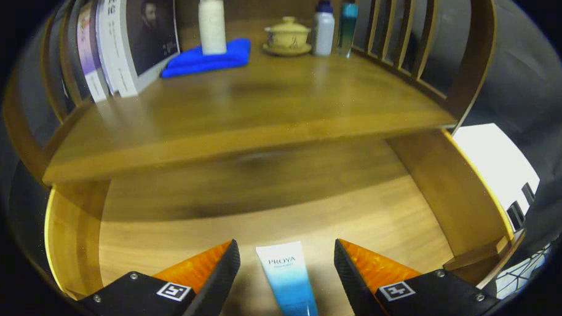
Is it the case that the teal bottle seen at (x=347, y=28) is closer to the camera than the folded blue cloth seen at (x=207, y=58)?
no
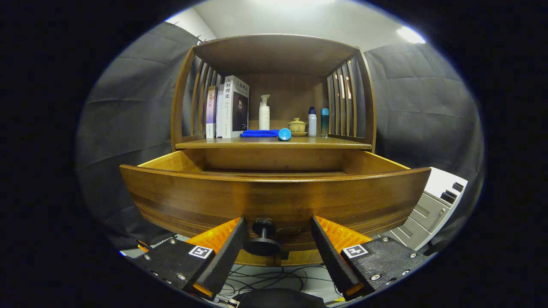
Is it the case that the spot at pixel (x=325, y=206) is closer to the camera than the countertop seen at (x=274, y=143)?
yes
